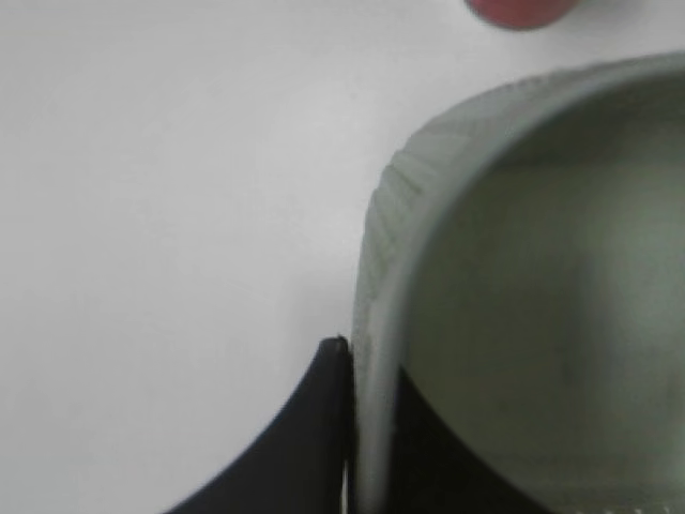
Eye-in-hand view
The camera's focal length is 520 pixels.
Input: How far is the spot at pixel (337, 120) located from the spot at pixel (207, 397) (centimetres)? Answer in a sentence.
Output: Going straight from the spot at pixel (337, 120) to the spot at pixel (207, 397) covers 14.3 centimetres.
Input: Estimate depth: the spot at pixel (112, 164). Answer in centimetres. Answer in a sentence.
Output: The spot at pixel (112, 164) is at a depth of 25.0 centimetres.
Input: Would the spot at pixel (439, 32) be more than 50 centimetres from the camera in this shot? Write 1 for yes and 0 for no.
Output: 0
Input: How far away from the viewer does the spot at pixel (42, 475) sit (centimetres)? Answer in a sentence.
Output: The distance between the lens and the spot at pixel (42, 475) is 26.5 centimetres.
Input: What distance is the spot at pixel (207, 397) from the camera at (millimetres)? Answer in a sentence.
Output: The spot at pixel (207, 397) appears at a camera distance of 250 millimetres.
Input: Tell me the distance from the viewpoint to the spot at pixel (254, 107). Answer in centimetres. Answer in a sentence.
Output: The z-distance from the camera to the spot at pixel (254, 107) is 23.9 centimetres.
